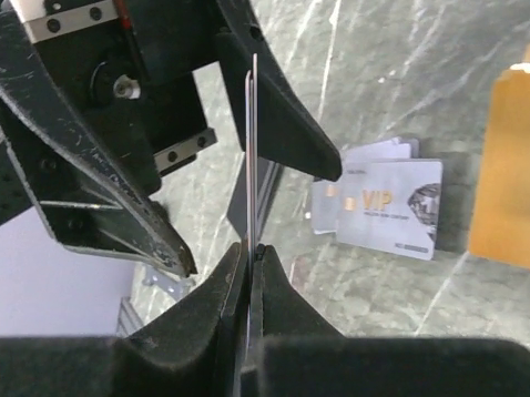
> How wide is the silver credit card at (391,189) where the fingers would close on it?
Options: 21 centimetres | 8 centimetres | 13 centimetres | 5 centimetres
5 centimetres
